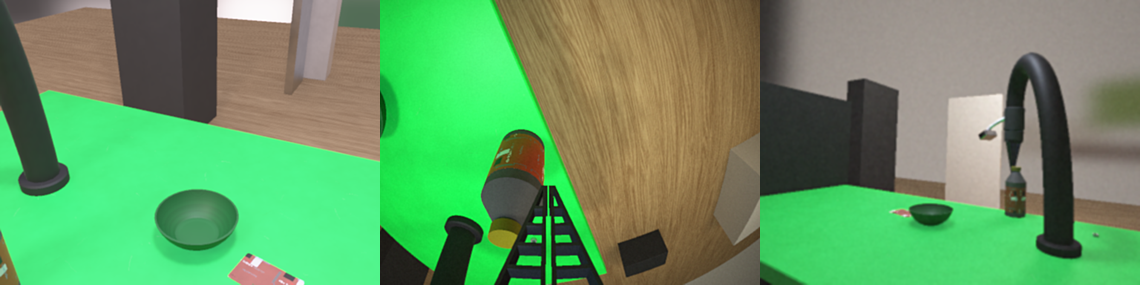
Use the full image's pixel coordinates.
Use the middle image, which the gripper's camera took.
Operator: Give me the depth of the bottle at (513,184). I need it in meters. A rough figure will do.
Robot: Somewhere near 0.17 meters.
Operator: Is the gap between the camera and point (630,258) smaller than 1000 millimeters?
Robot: no
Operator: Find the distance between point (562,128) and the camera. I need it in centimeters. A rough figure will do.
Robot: It's about 97 centimeters away.
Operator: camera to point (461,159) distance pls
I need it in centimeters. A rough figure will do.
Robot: I'd say 28 centimeters.
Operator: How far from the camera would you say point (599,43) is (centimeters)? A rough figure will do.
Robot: Roughly 79 centimeters from the viewpoint.
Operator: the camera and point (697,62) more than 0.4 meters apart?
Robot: yes
